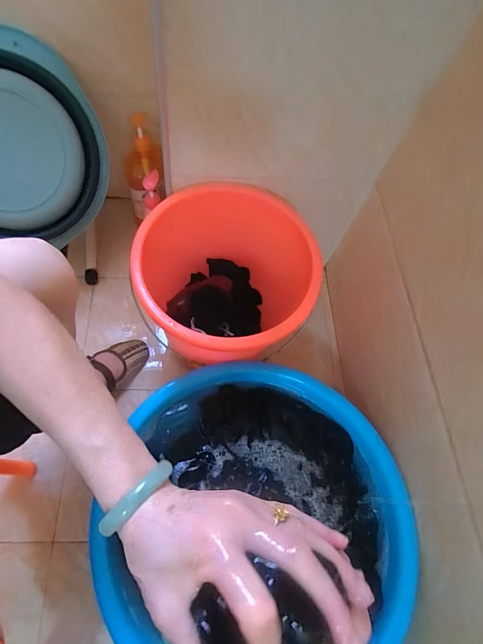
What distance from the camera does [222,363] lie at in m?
0.619

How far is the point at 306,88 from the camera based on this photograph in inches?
22.36

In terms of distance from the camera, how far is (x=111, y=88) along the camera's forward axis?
2.259 ft

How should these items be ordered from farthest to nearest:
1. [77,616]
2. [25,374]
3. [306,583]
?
[77,616] → [25,374] → [306,583]

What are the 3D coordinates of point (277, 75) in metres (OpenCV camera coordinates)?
(0.049, -0.369, 0.533)

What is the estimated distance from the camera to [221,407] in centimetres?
61.0

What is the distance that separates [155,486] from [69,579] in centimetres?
54.6

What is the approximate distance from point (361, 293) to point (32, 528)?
2.809ft

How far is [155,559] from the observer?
194 mm

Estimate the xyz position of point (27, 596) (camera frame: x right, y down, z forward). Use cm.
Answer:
(-38.2, 48.7, 53.8)

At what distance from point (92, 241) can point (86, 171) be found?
0.269m

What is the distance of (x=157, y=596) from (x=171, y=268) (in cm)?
67.6

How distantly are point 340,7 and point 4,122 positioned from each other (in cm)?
57.5

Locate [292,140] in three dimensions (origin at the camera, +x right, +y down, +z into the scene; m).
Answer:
(0.084, -0.322, 0.629)

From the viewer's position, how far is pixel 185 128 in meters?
0.585

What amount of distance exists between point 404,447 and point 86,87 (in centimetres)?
92.7

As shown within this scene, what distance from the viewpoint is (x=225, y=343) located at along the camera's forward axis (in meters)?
0.494

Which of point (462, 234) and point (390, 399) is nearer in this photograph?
point (462, 234)

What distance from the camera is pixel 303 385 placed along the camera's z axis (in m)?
0.623

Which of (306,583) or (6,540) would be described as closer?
(306,583)

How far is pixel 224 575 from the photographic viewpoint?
174mm

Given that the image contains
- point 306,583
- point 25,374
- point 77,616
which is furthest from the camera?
point 77,616

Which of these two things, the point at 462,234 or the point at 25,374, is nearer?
the point at 25,374
